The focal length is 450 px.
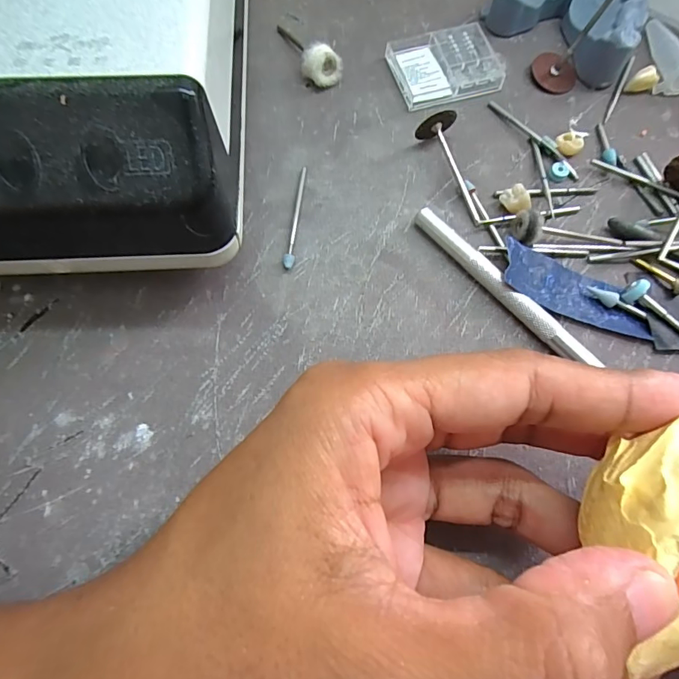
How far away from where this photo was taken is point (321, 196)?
0.182 meters

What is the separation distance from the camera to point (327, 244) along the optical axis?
0.175m

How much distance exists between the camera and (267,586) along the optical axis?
7.8 centimetres

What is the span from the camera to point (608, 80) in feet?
0.660

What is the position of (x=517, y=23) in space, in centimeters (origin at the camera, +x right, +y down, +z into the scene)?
(8.2, -14.5, 20.7)

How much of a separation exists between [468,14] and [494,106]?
57mm

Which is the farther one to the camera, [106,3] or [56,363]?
[56,363]

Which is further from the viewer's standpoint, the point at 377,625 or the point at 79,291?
the point at 79,291

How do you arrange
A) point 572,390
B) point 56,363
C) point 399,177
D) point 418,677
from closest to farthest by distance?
point 418,677 → point 572,390 → point 56,363 → point 399,177

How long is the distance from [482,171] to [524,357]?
0.376ft

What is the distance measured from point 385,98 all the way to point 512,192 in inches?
2.81

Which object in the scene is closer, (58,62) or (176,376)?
(58,62)

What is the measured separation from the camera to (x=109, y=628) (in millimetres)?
79

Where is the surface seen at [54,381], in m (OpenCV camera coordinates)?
(-0.097, 0.014, 0.154)

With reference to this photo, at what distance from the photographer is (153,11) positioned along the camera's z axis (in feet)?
0.386

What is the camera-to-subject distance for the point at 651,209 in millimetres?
183

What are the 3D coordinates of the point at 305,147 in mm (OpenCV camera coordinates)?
(-14, -81, 189)

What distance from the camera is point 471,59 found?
19.8cm

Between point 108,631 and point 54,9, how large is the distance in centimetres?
14.6

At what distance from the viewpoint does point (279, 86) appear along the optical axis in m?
0.199

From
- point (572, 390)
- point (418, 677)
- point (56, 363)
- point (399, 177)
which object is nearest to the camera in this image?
point (418, 677)

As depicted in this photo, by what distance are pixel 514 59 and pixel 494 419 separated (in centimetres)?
18.7

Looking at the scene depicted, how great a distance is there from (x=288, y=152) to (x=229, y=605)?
166 mm
